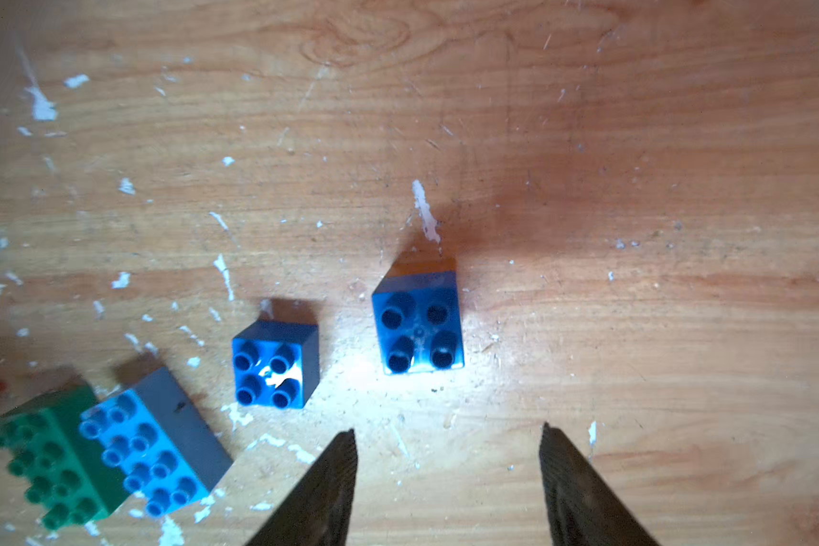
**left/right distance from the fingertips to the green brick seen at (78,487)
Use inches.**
About 7.5 in left.

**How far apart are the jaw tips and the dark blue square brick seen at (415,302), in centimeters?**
Distance is 4.6 cm.

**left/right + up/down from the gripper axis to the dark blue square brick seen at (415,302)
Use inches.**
Shift 0.5 in left and 0.9 in up.

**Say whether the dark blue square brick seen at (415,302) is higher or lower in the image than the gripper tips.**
In the image, the dark blue square brick seen at (415,302) appears higher than the gripper tips.

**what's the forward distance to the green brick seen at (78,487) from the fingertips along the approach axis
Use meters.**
The green brick seen at (78,487): 0.035 m.

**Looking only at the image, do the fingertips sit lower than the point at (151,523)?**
No.

